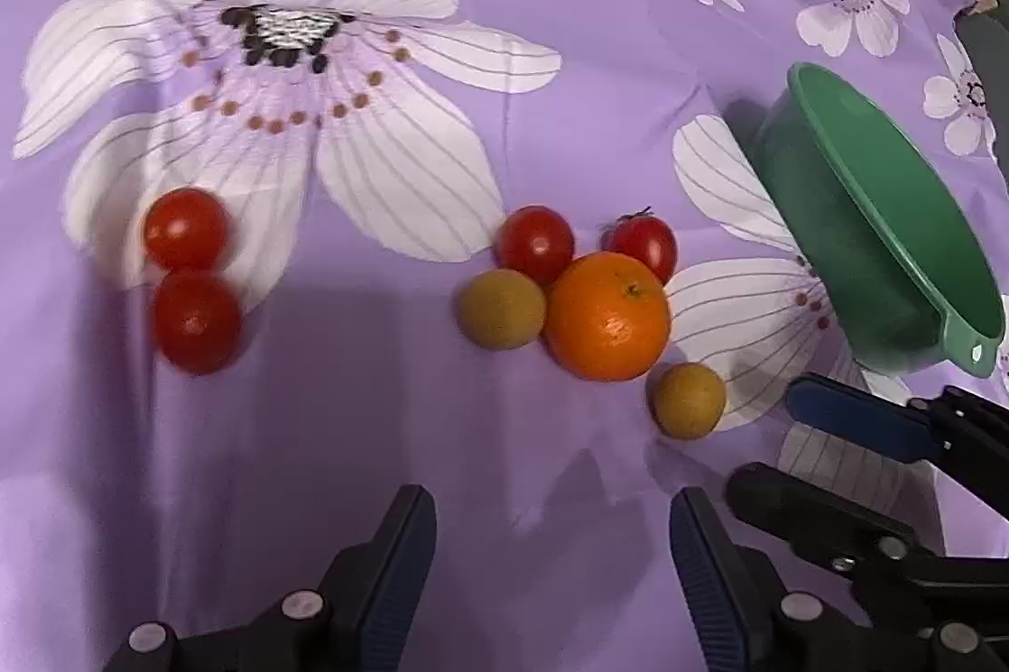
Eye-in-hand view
> Judging by the image, how wide do you think the small tan fruit seen at <500, 309> is? No need to be exact. Write numbers in words.
three centimetres
> distance from the green bowl seen at <885, 235> to the small tan fruit seen at <500, 309>? No need to be exact. Write numbers in words.
seventeen centimetres
